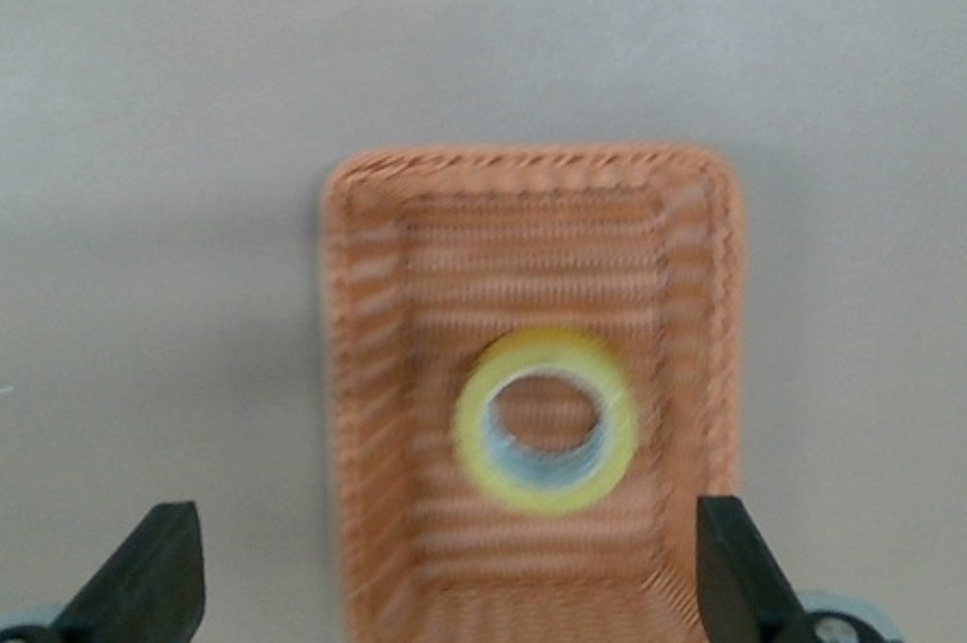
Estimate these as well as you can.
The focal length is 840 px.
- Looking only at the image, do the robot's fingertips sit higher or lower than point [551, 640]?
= higher
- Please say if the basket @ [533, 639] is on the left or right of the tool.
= right
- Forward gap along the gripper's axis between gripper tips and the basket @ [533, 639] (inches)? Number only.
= 14.0
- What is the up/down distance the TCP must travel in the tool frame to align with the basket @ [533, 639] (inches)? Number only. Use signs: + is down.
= 10.5
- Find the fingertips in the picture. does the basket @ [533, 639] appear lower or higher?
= lower
